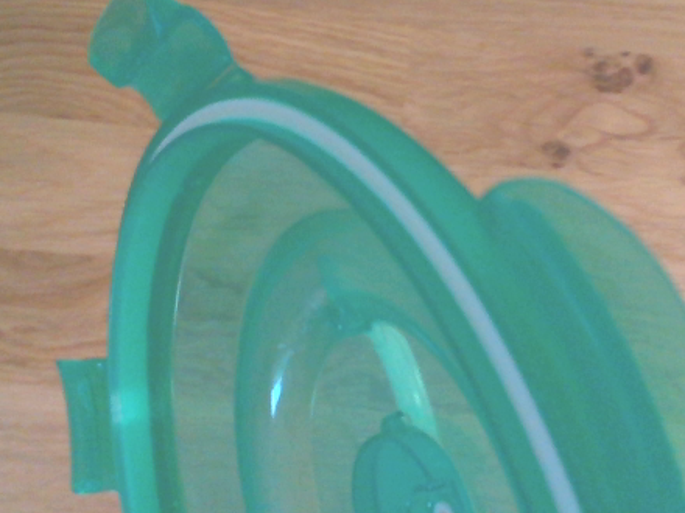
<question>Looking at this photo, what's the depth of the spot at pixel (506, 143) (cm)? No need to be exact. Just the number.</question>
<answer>37</answer>
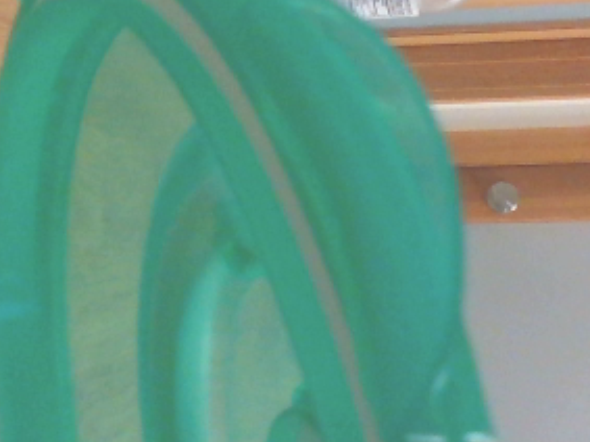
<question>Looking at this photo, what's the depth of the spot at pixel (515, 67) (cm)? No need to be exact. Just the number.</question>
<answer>219</answer>
